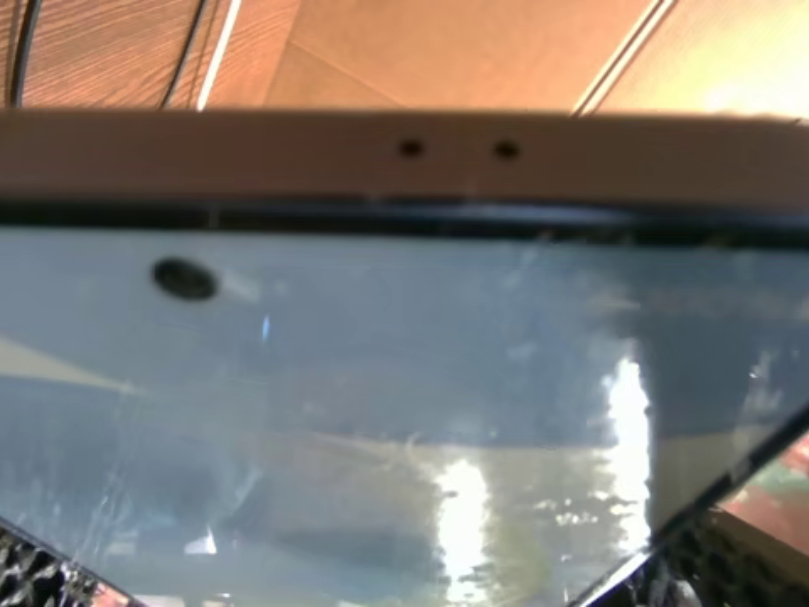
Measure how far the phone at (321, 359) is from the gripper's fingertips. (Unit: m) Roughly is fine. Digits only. 0.06
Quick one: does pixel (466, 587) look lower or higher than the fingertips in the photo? lower
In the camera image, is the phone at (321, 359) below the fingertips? no
